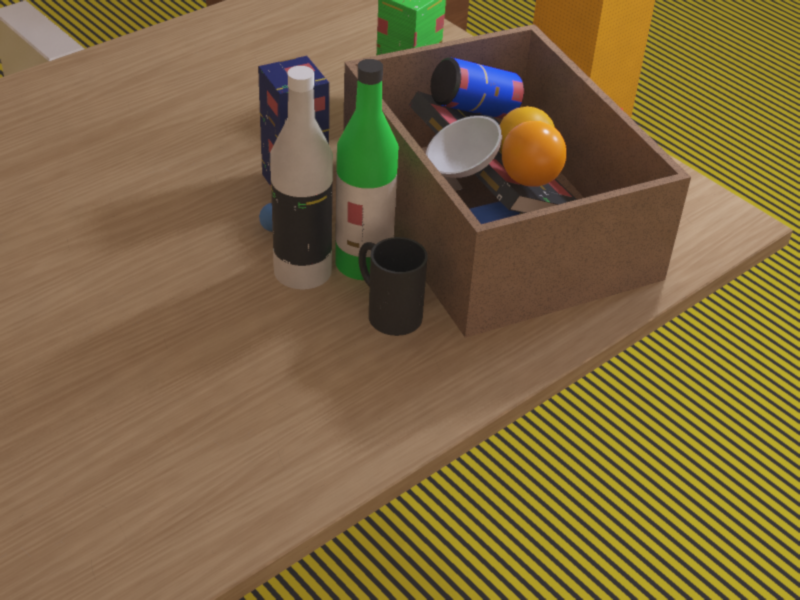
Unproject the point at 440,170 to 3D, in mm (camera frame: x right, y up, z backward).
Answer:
(53, 168, -1584)

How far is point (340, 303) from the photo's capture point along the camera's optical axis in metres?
1.567

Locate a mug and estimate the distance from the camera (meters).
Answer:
(395, 289), 1.475 meters

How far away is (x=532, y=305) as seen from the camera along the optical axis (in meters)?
1.546

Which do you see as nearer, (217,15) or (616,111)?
(616,111)

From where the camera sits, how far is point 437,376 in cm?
147.7

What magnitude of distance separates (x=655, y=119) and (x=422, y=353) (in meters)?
2.275

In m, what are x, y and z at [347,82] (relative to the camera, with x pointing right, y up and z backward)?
(-0.073, 0.301, -1.691)

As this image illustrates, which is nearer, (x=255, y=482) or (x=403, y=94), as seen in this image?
(x=255, y=482)

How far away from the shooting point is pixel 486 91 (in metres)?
1.671

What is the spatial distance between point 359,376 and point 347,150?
27.4cm

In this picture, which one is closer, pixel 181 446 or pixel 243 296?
pixel 181 446

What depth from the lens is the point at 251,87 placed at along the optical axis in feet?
6.346

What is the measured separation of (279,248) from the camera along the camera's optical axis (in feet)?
5.095

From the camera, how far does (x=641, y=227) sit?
5.047 feet

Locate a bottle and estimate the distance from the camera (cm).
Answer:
(301, 191), 147.8 cm

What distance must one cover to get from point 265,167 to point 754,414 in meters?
1.451

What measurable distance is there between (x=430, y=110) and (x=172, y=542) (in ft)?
2.290

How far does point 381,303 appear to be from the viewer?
1.498 m
